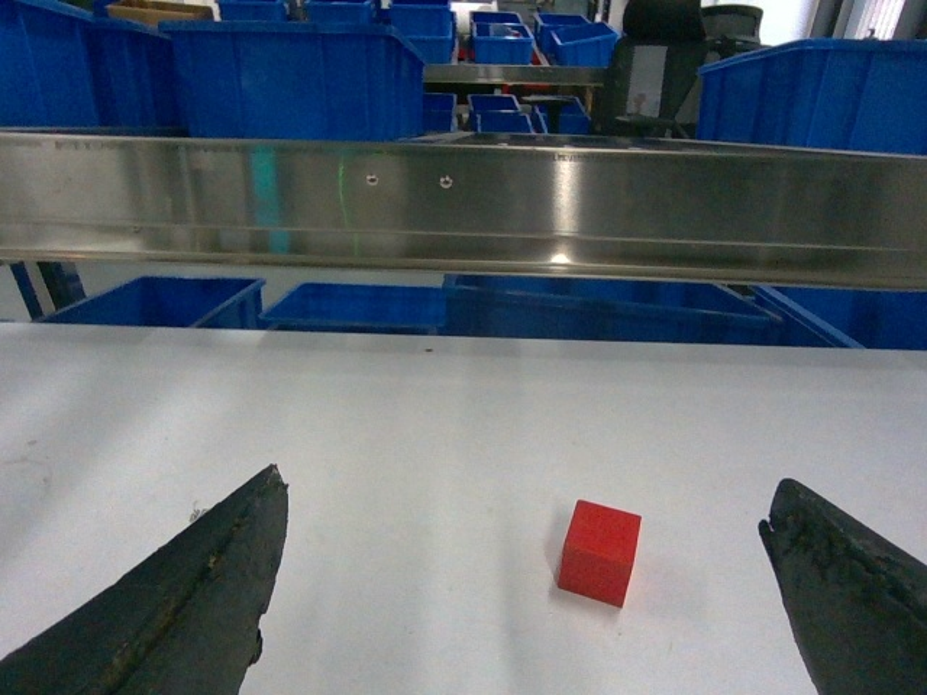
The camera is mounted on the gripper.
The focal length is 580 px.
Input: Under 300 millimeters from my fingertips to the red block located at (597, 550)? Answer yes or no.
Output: yes
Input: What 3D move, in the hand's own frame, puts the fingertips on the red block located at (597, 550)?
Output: 51 millimeters right / 158 millimeters down / 128 millimeters forward
